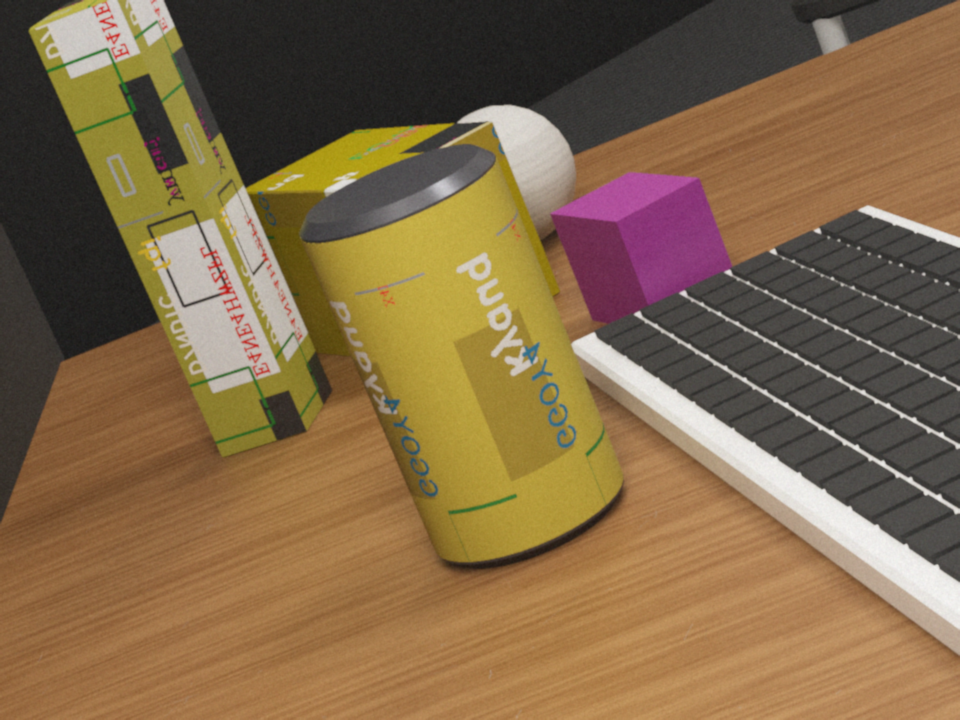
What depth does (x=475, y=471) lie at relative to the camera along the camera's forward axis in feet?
2.412

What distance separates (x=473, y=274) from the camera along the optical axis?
0.720 m

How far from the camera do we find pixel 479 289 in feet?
2.366

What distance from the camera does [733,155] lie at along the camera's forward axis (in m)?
1.117

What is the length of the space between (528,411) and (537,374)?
1.2 centimetres

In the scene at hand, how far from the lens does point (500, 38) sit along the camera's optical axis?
496.9 cm

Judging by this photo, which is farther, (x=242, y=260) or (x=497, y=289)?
(x=242, y=260)

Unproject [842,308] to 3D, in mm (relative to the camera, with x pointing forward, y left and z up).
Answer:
(801, -122, 17)

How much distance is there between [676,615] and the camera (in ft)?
2.188

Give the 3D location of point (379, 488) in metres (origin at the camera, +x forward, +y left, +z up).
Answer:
(0.867, 0.037, -0.047)

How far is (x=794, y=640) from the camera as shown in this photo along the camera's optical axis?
0.624 m

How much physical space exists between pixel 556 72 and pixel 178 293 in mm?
4155

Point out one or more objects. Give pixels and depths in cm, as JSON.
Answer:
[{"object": "can", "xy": [464, 356], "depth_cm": 72.4}, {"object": "block", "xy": [639, 242], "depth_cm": 90.0}]

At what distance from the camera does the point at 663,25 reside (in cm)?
523.7

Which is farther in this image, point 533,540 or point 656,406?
point 656,406

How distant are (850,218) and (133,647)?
0.309m

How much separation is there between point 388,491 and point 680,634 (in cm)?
22.5
